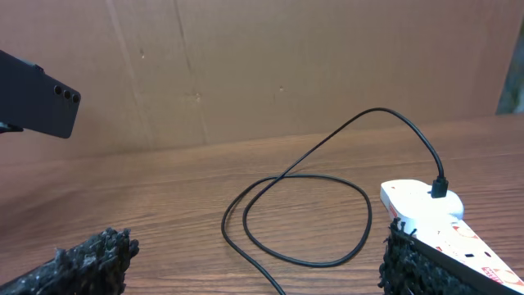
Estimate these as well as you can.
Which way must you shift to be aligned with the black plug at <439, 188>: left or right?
right
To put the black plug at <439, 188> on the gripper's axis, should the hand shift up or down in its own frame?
down
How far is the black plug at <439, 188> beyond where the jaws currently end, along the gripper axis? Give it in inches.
6.6
